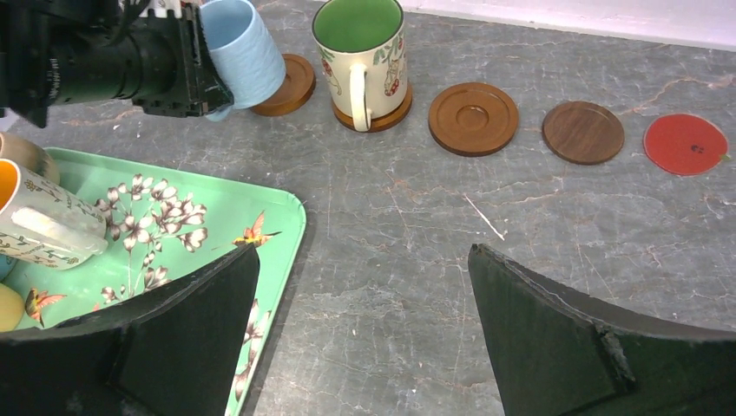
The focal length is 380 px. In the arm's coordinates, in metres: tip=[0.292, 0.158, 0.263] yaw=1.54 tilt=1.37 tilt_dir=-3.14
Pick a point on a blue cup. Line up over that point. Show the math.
Blue cup: at (249, 62)
Spot straight below the gripper: (399, 341)
Gap right in the image ≈ -0.148 m
Gap up in the image ≈ 0.281 m
Image right, in the arm's axes = (cos(yaw), sin(yaw)) = (cos(1.54), sin(1.54)) = (0.031, 1.000)
Image up, in the arm's axes = (-sin(yaw), cos(yaw)) = (-1.000, 0.031)
Move = gap right × image right + gap up × image up = -0.148 × (0.031, 1.000) + 0.281 × (-1.000, 0.031) = (-0.286, -0.139) m
Goal = tip + move = (0.292, 0.158) + (-0.286, -0.139) = (0.006, 0.019) m
Distance to move = √((-0.286)² + (-0.139)²) = 0.318 m
Lined up before moving (within 0.02 m)? 0.318 ≥ 0.02, so no
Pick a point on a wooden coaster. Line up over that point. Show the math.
Wooden coaster: at (583, 134)
Spot straight below the gripper: (399, 341)
Gap right in the image ≈ 0.227 m
Gap up in the image ≈ 0.227 m
Image right, in the arm's axes = (cos(yaw), sin(yaw)) = (cos(1.54), sin(1.54)) = (0.031, 1.000)
Image up, in the arm's axes = (-sin(yaw), cos(yaw)) = (-1.000, 0.031)
Move = gap right × image right + gap up × image up = 0.227 × (0.031, 1.000) + 0.227 × (-1.000, 0.031) = (-0.220, 0.234) m
Goal = tip + move = (0.292, 0.158) + (-0.220, 0.234) = (0.072, 0.392) m
Distance to move = √((-0.220)² + 0.234²) = 0.321 m
Lined up before moving (within 0.02 m)? 0.321 ≥ 0.02, so no
